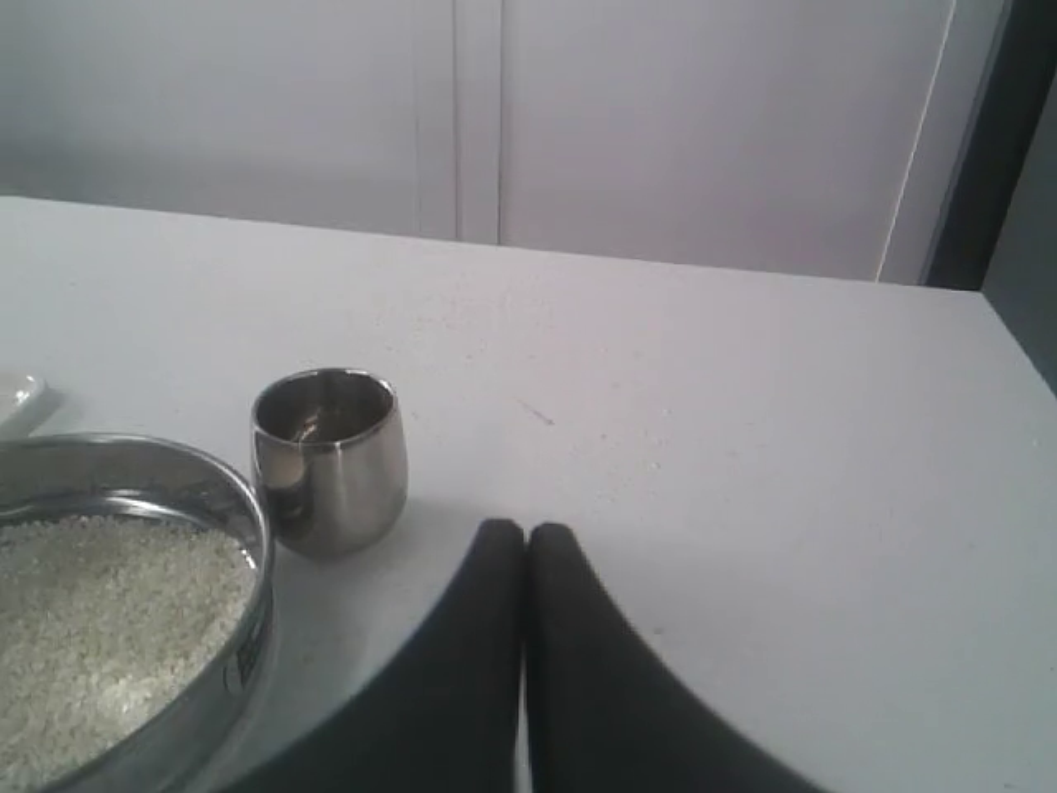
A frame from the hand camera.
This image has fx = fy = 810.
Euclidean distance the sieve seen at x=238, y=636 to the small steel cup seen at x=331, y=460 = 0.094 m
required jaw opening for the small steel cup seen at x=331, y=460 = 0.078 m
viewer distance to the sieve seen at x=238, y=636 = 0.311 m
